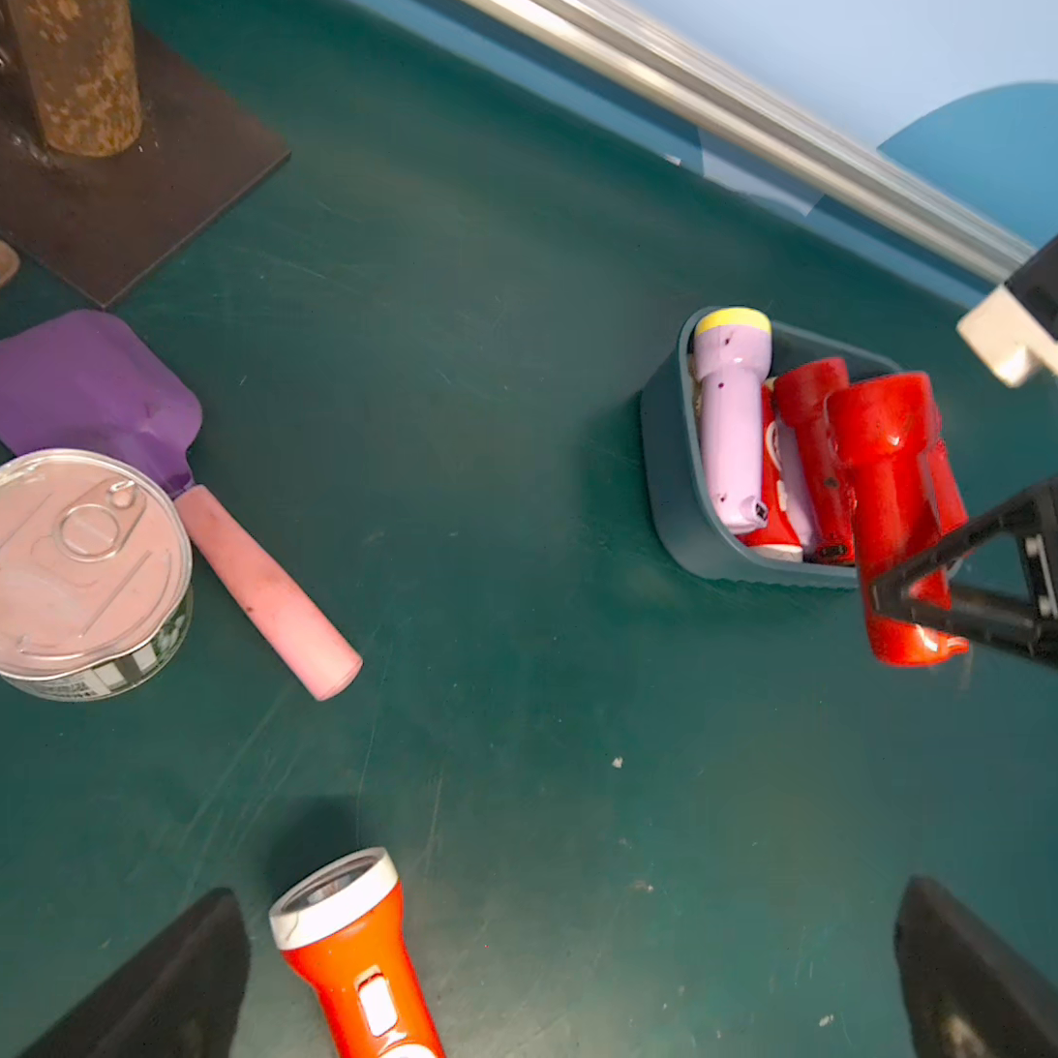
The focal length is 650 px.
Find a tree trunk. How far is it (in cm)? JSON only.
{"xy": [55, 16], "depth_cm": 25.8}
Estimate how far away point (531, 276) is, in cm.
43.0
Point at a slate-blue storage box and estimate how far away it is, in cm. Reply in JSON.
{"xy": [668, 491], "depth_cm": 37.7}
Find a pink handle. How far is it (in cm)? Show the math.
Location: (256, 589)
Endpoints: (185, 493), (345, 687)
Apparent size = √((345 − 185)² + (687 − 493)²) = 251 px
True size ≈ 10.2 cm
Distance = focal length × true size / apparent size = 650 × 10.2 / 251 = 26.4 cm
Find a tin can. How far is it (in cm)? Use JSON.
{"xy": [55, 569], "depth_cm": 21.9}
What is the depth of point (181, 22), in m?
0.364
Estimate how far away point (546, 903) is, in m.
0.319
